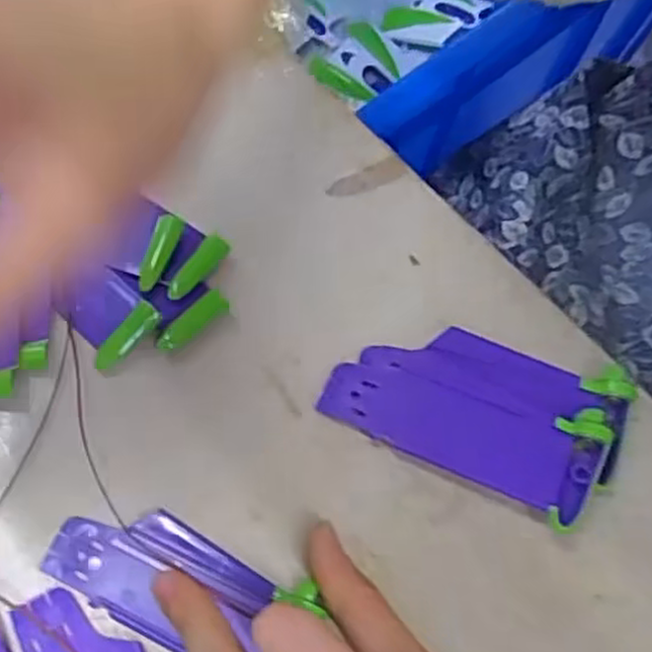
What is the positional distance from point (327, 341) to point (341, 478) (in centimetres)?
5.2

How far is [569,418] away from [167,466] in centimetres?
13.9

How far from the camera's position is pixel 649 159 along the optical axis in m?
0.411

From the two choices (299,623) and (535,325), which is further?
(535,325)

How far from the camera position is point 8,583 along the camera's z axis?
0.233 m

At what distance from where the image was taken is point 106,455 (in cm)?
25.9

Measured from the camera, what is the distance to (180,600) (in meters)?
0.230

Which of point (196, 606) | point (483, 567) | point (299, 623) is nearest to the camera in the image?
point (299, 623)

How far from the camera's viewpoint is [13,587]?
233 mm

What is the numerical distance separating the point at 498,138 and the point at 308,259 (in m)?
0.189

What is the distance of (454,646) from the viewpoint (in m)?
0.253

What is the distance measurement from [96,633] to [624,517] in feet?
0.595

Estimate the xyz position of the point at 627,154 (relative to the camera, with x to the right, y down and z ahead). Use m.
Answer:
(0.137, -0.082, 0.413)

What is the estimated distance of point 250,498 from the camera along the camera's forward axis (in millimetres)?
266

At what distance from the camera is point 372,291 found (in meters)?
0.302

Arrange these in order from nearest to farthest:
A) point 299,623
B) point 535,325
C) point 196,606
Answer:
point 299,623, point 196,606, point 535,325

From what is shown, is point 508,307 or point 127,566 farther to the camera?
point 508,307

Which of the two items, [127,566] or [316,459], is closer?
[127,566]

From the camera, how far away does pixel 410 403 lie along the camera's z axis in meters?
0.282

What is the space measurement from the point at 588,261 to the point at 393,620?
260mm

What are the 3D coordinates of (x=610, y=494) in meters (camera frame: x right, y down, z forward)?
(0.090, 0.058, 0.283)

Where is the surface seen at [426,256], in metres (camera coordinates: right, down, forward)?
(0.035, -0.027, 0.313)

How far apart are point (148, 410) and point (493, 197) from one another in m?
0.246
